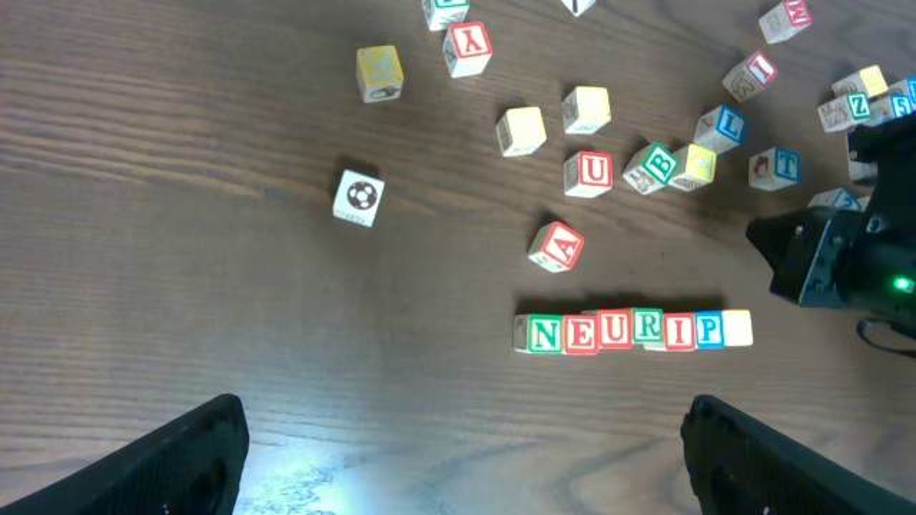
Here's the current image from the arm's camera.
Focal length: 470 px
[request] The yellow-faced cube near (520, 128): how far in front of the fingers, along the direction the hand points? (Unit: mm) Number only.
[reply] 315
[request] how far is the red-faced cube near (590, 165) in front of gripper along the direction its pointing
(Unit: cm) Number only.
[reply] 31.4
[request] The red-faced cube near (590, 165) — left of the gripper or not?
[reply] nope
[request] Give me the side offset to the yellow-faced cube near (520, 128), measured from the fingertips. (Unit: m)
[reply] right: 0.048
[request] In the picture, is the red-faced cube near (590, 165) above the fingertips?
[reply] yep
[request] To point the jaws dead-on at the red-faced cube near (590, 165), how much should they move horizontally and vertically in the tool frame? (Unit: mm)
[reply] right: 108 / down: 29
